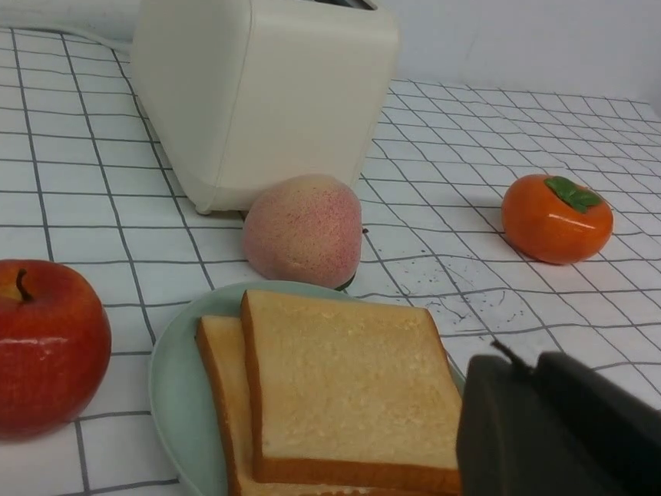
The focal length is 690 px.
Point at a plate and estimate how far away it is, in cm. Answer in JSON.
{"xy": [182, 405], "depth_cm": 35.3}
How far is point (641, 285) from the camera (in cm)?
59.6
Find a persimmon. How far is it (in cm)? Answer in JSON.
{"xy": [557, 216], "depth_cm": 55.0}
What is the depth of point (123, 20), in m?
0.752
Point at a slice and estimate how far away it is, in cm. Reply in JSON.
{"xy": [352, 389], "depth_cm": 35.1}
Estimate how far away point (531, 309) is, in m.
0.518
